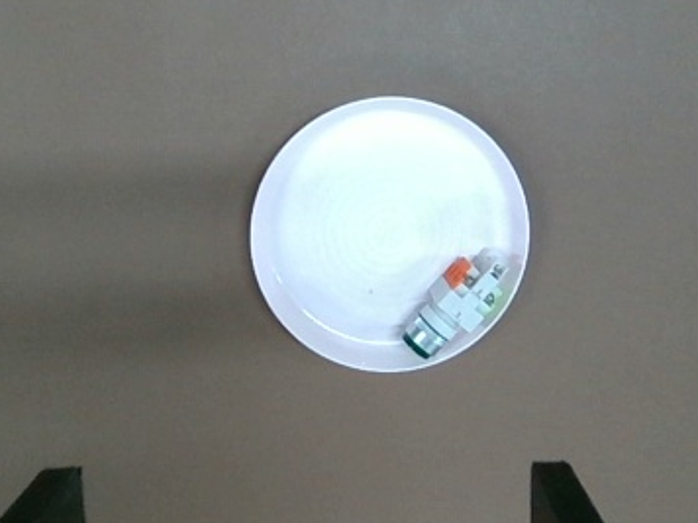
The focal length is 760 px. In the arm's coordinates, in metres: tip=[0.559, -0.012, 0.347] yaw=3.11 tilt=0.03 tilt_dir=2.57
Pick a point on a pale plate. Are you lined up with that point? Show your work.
Pale plate: at (389, 189)
Where the gripper would land: (320, 223)
Error right in the image: about 0.046 m
Error up in the image: about 0.021 m
Image right, in the arm's axes = (cos(yaw), sin(yaw)) = (cos(3.11), sin(3.11)) = (-1.000, 0.032)
Image up, in the arm's axes = (-sin(yaw), cos(yaw)) = (-0.032, -1.000)
Move = error right * image right + error up * image up = 0.046 * (-1.000, 0.032) + 0.021 * (-0.032, -1.000) = (-0.047, -0.020) m
New position = tip + move = (0.559, -0.012) + (-0.047, -0.020) = (0.512, -0.032) m
Length of the move = sqrt((-0.047)^2 + (-0.020)^2) = 0.051 m
Lined up (within 0.02 m)? 0.051 >= 0.02, so no
